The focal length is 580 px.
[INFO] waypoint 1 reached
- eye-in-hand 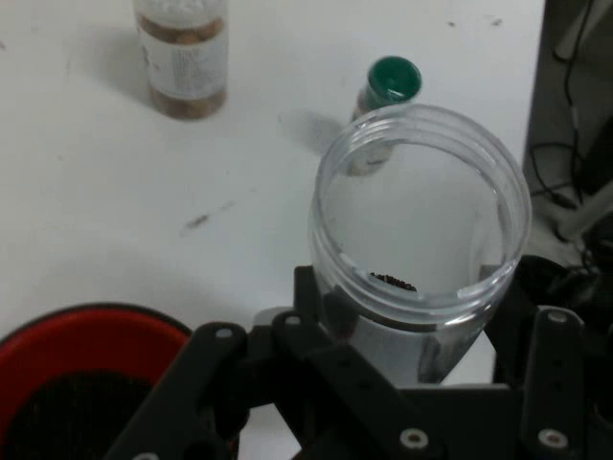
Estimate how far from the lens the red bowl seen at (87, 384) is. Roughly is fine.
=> 36 cm.
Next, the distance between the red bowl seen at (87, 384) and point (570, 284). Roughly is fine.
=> 69 cm.
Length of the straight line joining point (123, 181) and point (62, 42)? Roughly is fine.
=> 14 cm.
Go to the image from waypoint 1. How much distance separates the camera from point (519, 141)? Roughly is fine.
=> 51 cm.
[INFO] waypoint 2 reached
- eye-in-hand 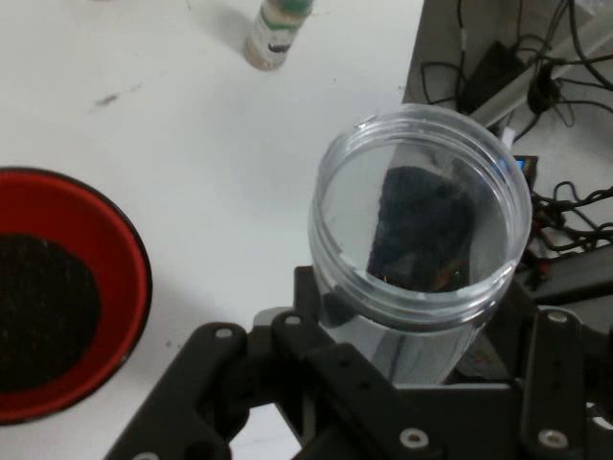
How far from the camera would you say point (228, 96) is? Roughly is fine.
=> 49 cm.
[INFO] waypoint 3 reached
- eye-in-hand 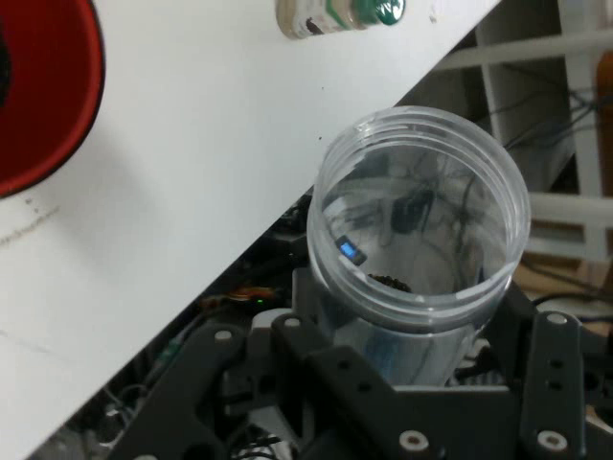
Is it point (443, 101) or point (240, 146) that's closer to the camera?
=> Point (240, 146).
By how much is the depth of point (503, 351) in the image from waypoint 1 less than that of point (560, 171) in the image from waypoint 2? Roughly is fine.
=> 118 cm.
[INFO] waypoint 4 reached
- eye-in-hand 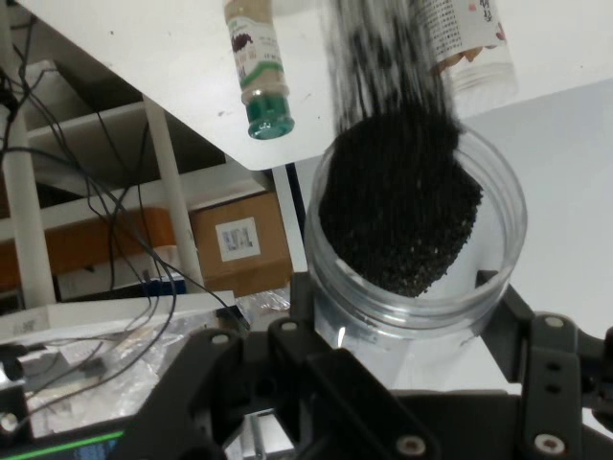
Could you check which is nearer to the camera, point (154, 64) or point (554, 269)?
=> Point (154, 64).
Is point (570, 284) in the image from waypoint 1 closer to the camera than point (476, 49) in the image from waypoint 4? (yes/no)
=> No.
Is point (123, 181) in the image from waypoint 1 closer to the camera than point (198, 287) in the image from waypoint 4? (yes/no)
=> Yes.
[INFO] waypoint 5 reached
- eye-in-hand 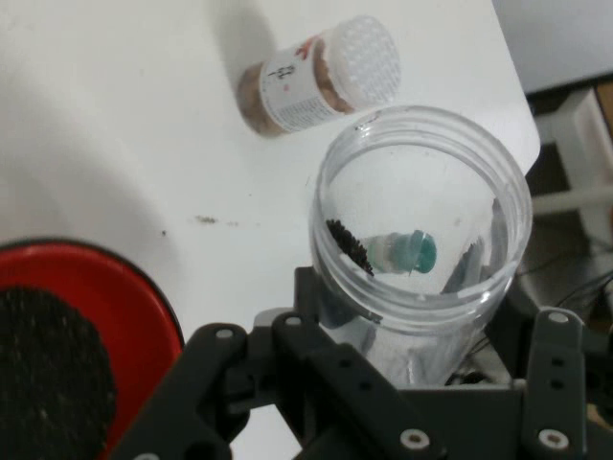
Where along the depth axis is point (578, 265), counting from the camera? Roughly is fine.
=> 165 cm.
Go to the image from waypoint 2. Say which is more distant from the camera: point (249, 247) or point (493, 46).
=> Point (493, 46).
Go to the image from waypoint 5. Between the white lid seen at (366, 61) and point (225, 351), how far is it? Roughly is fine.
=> 32 cm.
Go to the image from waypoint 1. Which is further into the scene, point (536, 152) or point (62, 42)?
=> Point (536, 152).
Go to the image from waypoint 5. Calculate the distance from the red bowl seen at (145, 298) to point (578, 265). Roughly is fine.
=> 157 cm.
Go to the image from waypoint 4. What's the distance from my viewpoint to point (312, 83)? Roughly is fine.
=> 64 cm.
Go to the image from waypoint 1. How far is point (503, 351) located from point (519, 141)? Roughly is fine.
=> 38 cm.
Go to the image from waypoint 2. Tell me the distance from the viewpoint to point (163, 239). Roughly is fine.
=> 44 cm.
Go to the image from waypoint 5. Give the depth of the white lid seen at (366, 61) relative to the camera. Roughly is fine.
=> 41 cm.
